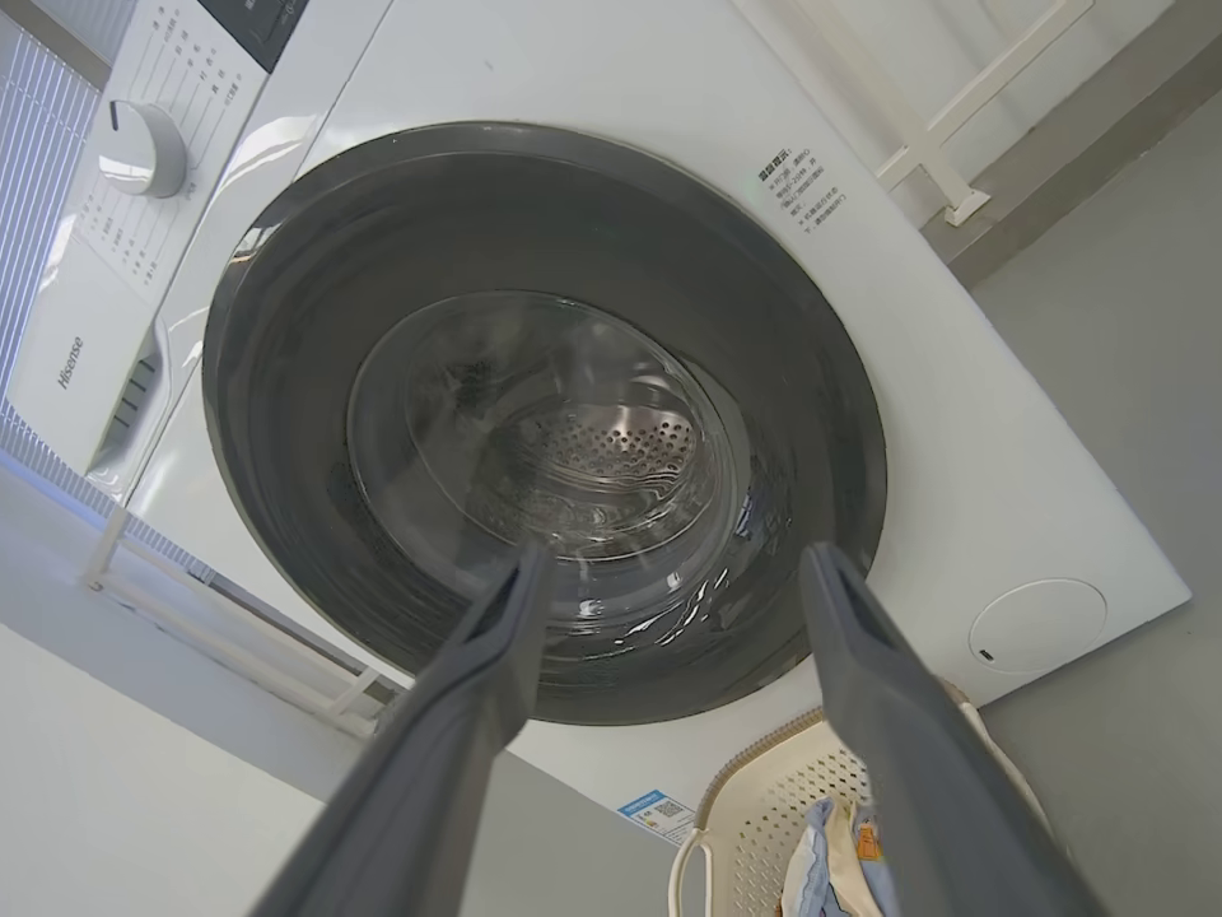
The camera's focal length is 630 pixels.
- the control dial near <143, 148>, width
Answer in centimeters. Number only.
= 5.2
